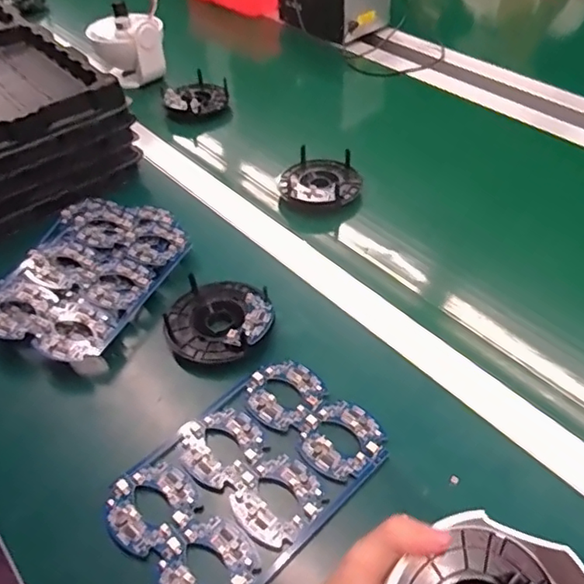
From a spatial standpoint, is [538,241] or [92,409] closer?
[92,409]

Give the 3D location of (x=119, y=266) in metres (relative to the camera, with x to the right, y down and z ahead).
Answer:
(-0.176, -0.024, 0.570)

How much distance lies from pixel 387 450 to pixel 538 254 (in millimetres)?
765

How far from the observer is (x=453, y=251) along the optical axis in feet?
3.797

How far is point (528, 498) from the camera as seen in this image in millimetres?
396

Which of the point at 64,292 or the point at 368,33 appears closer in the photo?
the point at 64,292

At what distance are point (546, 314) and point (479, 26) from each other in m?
0.924

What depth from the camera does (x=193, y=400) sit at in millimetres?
472

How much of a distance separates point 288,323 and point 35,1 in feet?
3.623

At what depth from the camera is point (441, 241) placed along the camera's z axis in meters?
1.159

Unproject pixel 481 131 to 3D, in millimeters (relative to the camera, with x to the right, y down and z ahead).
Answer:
(352, -294, 1040)

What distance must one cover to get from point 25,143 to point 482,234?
2.732 ft

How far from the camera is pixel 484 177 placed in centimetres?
107.3

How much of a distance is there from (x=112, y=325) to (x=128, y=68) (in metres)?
0.570

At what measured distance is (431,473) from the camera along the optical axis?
415 millimetres

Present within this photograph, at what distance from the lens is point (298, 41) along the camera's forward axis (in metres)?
1.088

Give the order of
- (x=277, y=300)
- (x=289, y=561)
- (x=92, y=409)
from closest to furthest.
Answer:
(x=289, y=561)
(x=92, y=409)
(x=277, y=300)

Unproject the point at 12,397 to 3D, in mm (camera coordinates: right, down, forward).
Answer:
(-249, 95, 490)

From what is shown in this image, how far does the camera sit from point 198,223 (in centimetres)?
64.1

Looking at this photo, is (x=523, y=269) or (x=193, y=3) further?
(x=193, y=3)

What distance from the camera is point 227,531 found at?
0.385 meters

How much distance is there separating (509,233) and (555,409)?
2.220 ft

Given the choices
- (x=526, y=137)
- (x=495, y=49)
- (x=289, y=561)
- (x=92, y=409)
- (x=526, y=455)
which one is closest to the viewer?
(x=289, y=561)
